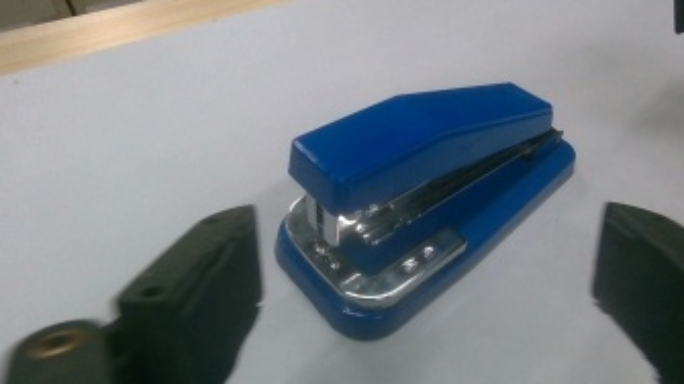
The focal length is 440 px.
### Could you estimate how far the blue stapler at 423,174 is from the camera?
Depth: 134 mm.

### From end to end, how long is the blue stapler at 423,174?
Looks like 116 mm.

